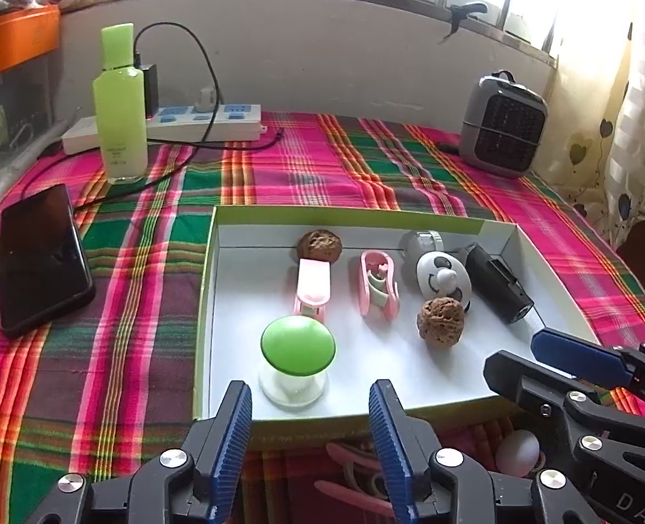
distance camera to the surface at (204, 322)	6.3 in.
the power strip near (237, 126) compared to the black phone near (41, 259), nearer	The black phone.
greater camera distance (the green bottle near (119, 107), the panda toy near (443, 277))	The green bottle.
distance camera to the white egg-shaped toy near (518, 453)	5.3 in.
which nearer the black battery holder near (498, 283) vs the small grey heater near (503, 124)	The black battery holder.
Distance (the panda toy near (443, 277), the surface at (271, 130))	12.3 in.
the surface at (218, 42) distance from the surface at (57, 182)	13.4 in.
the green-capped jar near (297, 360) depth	5.7 in.
